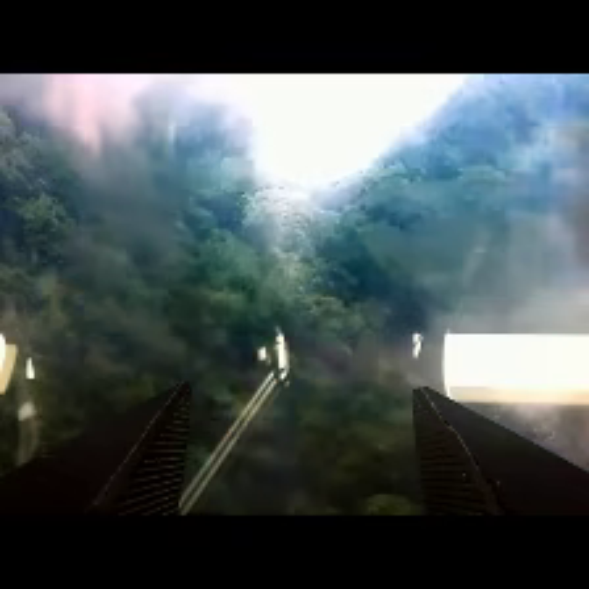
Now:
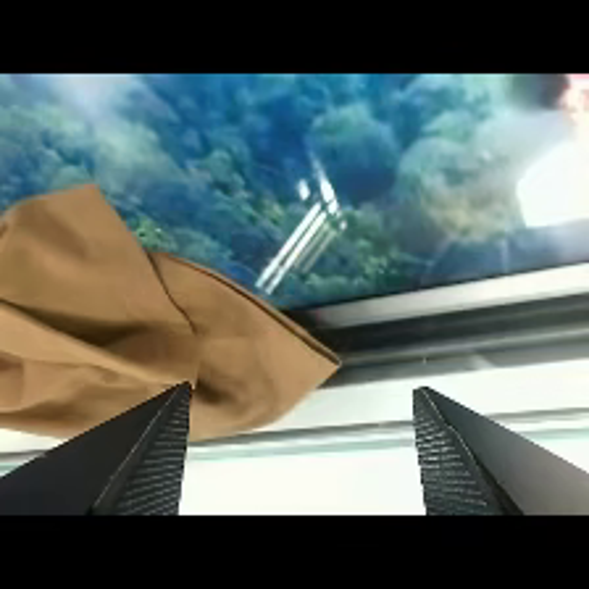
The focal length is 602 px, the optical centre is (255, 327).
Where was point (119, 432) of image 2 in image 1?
on the gripper
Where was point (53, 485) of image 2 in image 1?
on the gripper
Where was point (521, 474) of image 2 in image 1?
on the gripper
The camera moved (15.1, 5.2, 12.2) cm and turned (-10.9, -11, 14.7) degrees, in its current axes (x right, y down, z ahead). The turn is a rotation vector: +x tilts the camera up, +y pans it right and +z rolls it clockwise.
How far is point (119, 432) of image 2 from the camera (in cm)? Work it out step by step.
Match in image 1: it moves with the camera, so can't triangulate
Estimated depth ≈ 14.1 cm
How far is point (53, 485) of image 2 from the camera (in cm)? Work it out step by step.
Match in image 1: it moves with the camera, so can't triangulate
Estimated depth ≈ 11.3 cm
